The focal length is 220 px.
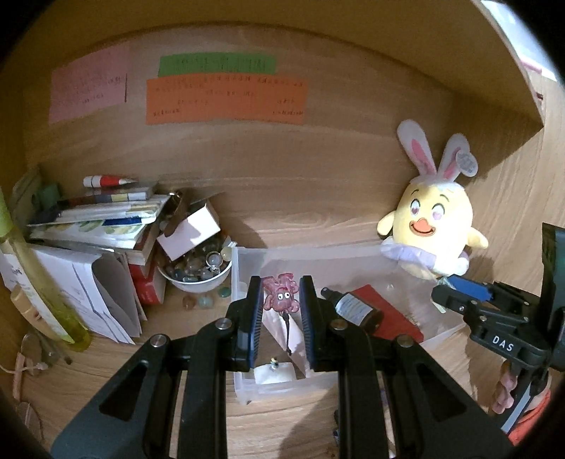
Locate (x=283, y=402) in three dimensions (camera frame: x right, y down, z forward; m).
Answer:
(0.001, 0.176, 0.167)

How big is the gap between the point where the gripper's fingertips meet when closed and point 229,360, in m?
0.071

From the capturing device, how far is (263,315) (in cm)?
24.5

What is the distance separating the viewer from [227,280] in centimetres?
29.5

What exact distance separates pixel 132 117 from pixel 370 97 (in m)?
0.334

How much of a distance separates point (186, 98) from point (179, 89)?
16mm

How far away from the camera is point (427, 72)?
0.726 feet

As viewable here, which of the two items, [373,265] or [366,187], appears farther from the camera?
[366,187]

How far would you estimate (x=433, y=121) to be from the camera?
0.303 m

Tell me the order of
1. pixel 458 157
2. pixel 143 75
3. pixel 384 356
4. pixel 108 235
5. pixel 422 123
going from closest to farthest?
1. pixel 384 356
2. pixel 108 235
3. pixel 143 75
4. pixel 458 157
5. pixel 422 123

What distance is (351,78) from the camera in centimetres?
24.2

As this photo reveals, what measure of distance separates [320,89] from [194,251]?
0.267 m

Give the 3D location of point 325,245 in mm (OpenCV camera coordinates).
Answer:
(80, 32, 397)

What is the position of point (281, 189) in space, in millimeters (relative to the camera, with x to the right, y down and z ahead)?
(0, -58, 315)

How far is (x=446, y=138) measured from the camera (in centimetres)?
32.8

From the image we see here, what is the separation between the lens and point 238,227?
0.329 m

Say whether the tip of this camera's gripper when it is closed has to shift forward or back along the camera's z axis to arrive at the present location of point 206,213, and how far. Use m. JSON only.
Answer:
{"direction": "forward", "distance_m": 0.100}

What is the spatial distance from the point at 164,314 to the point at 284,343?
0.159 meters

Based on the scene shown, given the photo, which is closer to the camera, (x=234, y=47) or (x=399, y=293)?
(x=234, y=47)

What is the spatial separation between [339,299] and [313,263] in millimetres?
77

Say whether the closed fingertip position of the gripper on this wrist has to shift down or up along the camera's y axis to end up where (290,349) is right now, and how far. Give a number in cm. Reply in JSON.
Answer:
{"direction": "down", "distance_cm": 9.7}

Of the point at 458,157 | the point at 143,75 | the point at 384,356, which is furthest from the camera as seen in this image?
the point at 458,157

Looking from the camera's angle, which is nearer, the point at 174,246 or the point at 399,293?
the point at 174,246

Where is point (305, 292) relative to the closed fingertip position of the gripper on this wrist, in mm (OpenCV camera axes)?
(11, -4, -28)

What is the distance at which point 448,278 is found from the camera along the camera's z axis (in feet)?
0.601

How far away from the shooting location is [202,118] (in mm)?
230

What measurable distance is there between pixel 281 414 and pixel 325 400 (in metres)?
0.047
